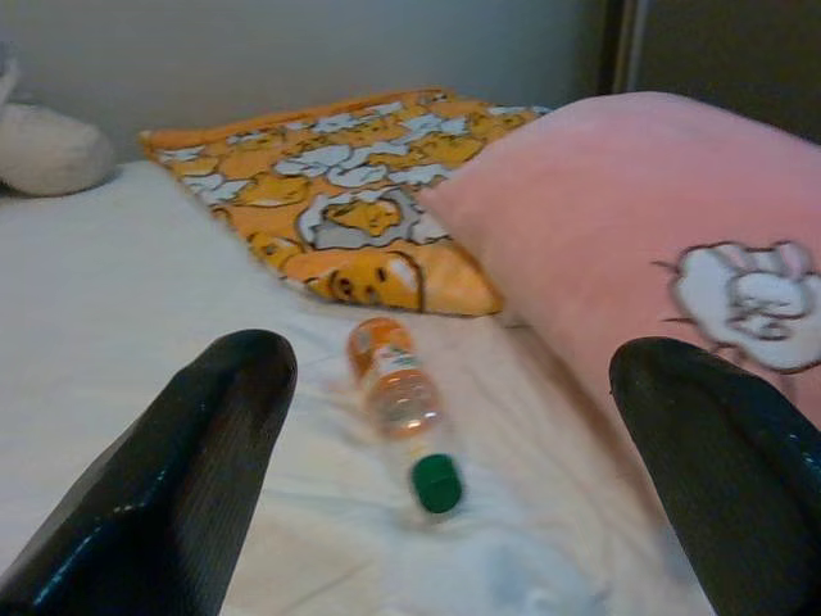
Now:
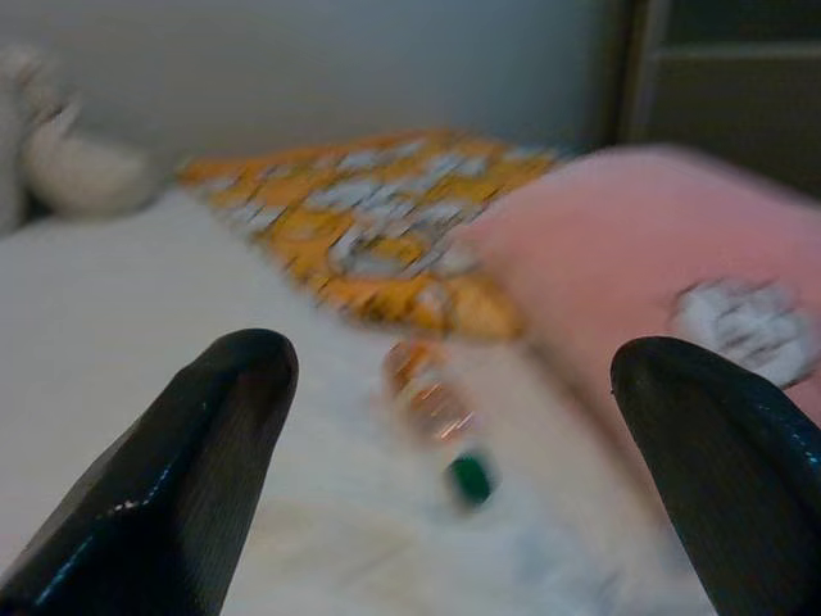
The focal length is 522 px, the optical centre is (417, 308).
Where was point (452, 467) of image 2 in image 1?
[420, 464]
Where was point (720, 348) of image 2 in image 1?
[728, 320]
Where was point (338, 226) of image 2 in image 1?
[308, 193]
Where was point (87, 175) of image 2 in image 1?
[36, 147]
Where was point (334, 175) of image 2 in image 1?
[307, 138]
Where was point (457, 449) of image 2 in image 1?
[426, 442]
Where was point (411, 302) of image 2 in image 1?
[382, 271]
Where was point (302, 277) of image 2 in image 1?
[267, 250]
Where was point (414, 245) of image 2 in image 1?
[389, 210]
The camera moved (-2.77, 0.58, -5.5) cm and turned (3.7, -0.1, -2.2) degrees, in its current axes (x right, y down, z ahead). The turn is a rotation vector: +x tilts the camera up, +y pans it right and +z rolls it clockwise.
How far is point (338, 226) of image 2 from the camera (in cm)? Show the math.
Match in image 1: (308, 193)
Lens distortion: small
Without the rotation = (308, 193) rotated by (-3.7, 0.1, 2.2) degrees = (314, 224)
Parallax in x = 314 - 338 = -24 px
Pixels from centre = 314 - 417 = -103 px
Depth = (focal length * move right - pixels from centre * move ahead) / parallax = (522 * (-2.77) - (-103) * (-5.5)) / (-24) = (-1445.94 - 566.5) / (-24) = -2012.44 / (-24) = 83.9 cm
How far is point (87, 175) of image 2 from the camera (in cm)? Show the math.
Match in image 1: (36, 147)
Lens distortion: small
Without the rotation = (36, 147) rotated by (-3.7, 0.1, 2.2) degrees = (50, 169)
Parallax in x = 50 - 87 = -37 px
Pixels from centre = 50 - 417 = -367 px
Depth = (focal length * move right - pixels from centre * move ahead) / parallax = (522 * (-2.77) - (-367) * (-5.5)) / (-37) = (-1445.94 - 2018.5) / (-37) = -3464.44 / (-37) = 93.6 cm
